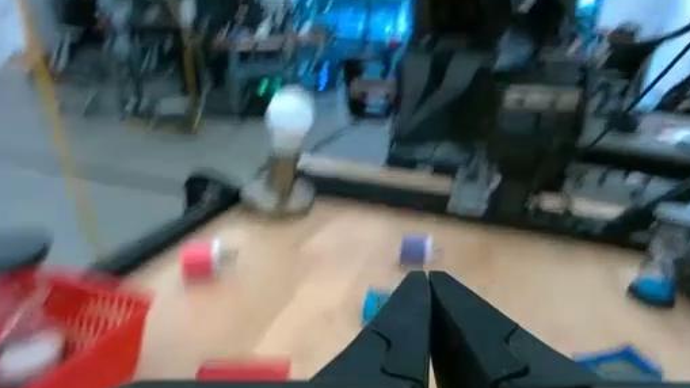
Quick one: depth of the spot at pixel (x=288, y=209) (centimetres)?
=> Depth: 56.1 cm.
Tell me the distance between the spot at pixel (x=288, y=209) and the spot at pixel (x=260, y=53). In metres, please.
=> Approximately 3.602 m.
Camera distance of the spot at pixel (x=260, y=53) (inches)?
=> It's about 153.1 in away.
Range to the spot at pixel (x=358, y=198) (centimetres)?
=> I'd estimate 63.1 cm.
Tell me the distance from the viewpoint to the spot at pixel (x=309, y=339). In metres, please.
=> Roughly 0.353 m from the viewpoint.
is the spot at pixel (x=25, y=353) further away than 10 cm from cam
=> yes
